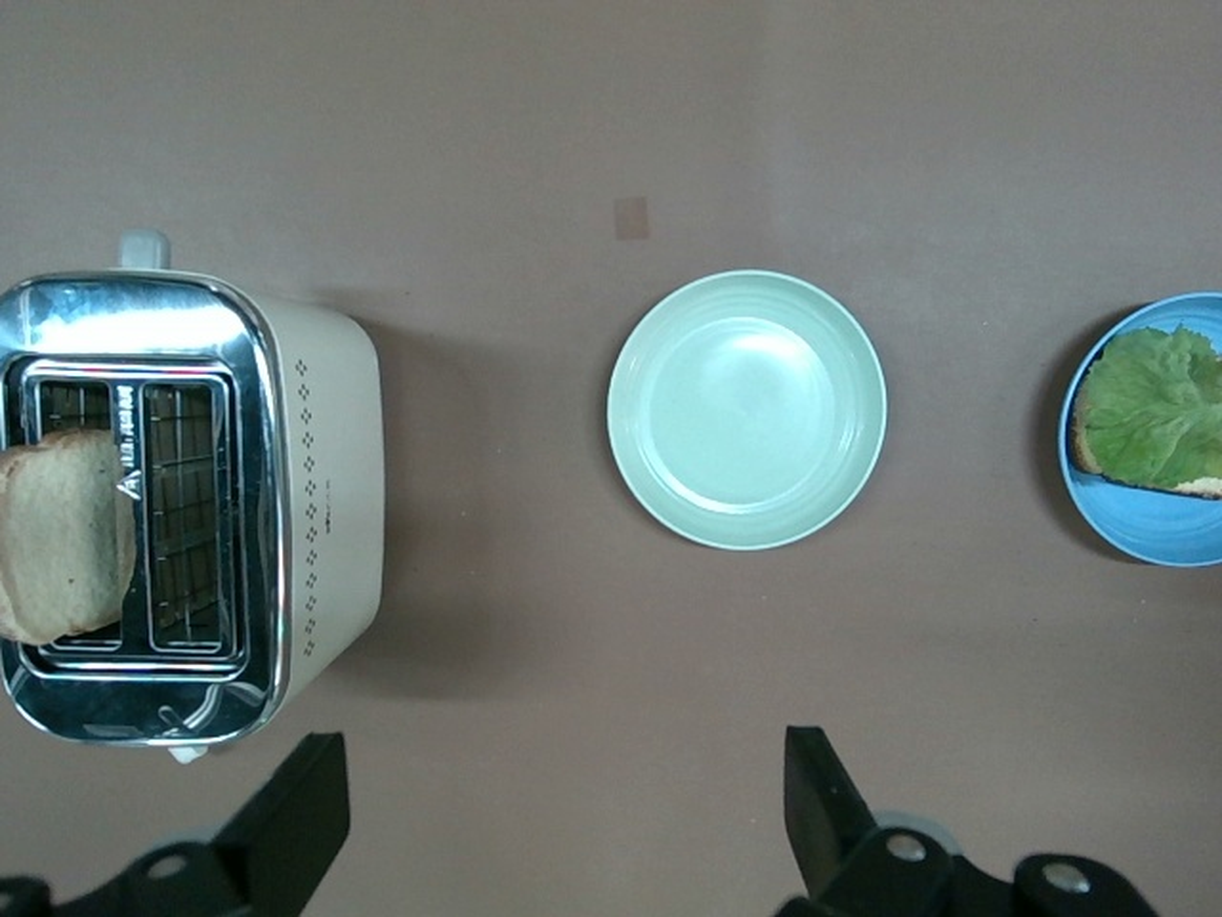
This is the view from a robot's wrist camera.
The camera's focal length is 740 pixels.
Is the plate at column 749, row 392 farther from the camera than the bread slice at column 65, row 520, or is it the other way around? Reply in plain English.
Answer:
Between the plate at column 749, row 392 and the bread slice at column 65, row 520, the object deeper in the scene is the plate.
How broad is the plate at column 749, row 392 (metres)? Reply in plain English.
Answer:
The physical width of the plate at column 749, row 392 comes out to 0.200 metres.
